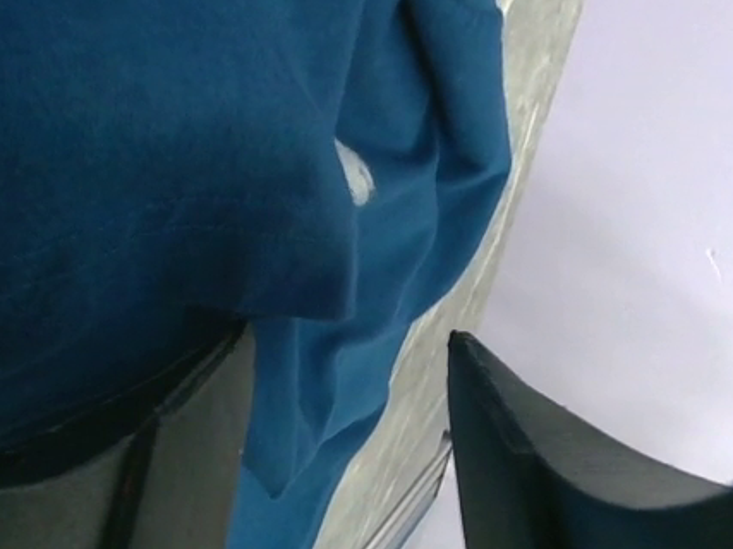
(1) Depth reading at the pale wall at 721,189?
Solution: 44.0 cm.
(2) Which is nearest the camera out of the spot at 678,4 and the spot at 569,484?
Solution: The spot at 569,484.
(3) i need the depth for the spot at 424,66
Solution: 17.9 cm.
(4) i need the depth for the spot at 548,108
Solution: 45.1 cm.
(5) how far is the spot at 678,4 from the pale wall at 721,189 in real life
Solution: 12.4 cm.
